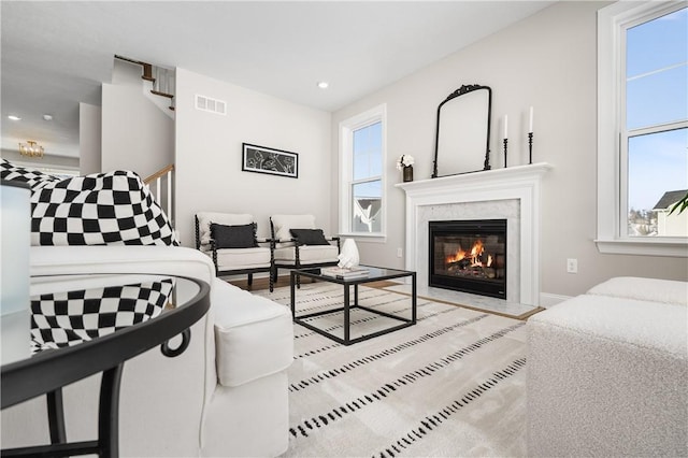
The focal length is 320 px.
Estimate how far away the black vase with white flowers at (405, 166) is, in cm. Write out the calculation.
Edges: (406, 154), (403, 182)
True size ≈ 34.5 cm
Size in the image = √((406 - 403)² + (182 - 154)²) = 28 px
Depth = focal length · true size / size in the image = 320 · 34.5 / 28 = 394.3 cm
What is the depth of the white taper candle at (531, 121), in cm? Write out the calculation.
Edges: (531, 106), (530, 132)
True size ≈ 23.5 cm
Size in the image = √((531 - 530)² + (132 - 106)²) = 26 px
Depth = focal length · true size / size in the image = 320 · 23.5 / 26 = 289.2 cm
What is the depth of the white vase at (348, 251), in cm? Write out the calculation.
Edges: (348, 237), (348, 269)
True size ≈ 22.1 cm
Size in the image = 269 - 237 = 32 px
Depth = focal length · true size / size in the image = 320 · 22.1 / 32 = 221.0 cm
